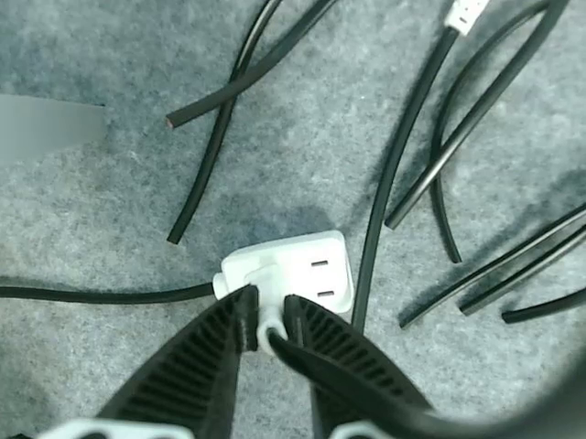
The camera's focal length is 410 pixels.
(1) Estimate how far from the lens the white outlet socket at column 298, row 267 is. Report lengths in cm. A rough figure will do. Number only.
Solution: 16
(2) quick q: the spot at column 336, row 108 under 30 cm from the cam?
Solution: Yep
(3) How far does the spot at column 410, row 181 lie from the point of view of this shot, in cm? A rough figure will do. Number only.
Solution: 17
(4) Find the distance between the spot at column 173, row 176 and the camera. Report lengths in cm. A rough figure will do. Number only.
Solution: 18
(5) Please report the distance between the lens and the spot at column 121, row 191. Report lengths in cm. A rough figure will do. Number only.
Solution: 19
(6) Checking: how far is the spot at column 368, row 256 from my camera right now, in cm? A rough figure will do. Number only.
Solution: 17
